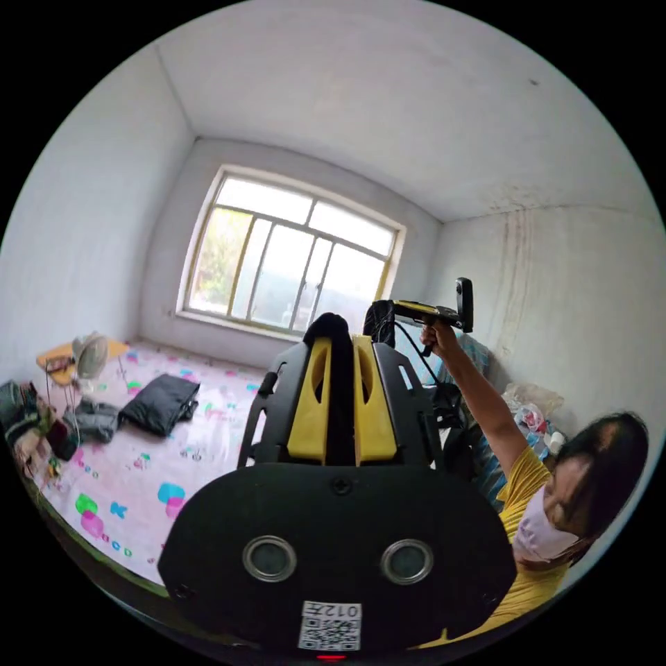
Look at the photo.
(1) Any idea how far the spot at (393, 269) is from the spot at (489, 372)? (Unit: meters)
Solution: 2.11
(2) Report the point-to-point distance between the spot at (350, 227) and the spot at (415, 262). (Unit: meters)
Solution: 1.22
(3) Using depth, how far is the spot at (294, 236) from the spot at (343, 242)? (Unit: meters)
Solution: 0.75
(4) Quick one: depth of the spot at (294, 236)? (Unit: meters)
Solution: 2.61
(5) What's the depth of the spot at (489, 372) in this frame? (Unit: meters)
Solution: 1.94
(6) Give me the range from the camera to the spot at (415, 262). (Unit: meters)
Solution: 3.01
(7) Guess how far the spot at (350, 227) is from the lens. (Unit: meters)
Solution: 2.81
